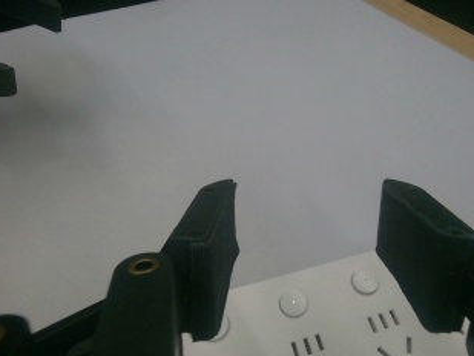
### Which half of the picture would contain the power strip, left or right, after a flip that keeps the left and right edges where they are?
Right.

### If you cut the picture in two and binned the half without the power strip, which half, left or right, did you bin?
Left.

